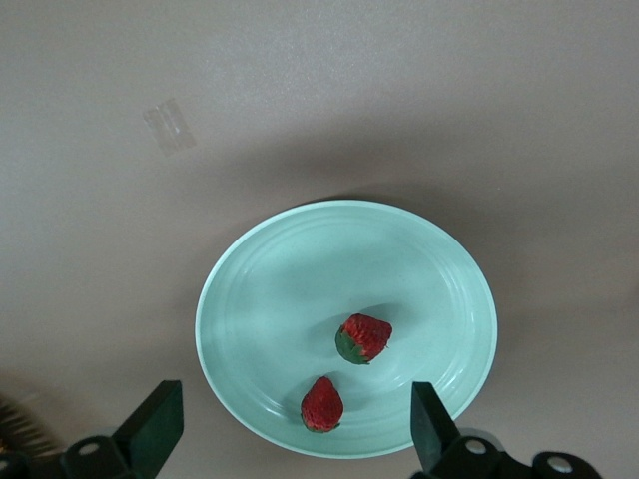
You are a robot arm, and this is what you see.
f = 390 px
Input: Does the plate at 260,319 appear on the left or right relative to the tool tip?
Output: left
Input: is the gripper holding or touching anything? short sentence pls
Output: It isn't holding anything.
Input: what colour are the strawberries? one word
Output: Red
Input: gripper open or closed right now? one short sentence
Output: The gripper is open.
